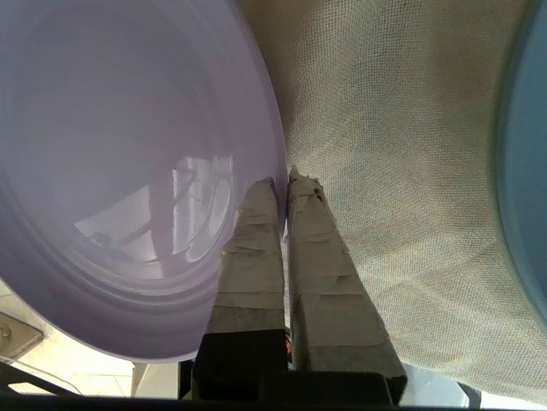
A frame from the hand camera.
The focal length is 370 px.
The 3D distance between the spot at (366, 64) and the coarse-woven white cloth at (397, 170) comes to 3.3 cm.
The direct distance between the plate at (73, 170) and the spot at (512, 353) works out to 21.1 cm.
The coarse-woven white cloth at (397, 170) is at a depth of 11.3 cm.
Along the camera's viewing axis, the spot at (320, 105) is 11.2 cm out.
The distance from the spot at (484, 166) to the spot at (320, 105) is 4.8 cm.
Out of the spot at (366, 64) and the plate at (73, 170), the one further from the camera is the plate at (73, 170).
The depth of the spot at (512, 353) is 12.1 cm.
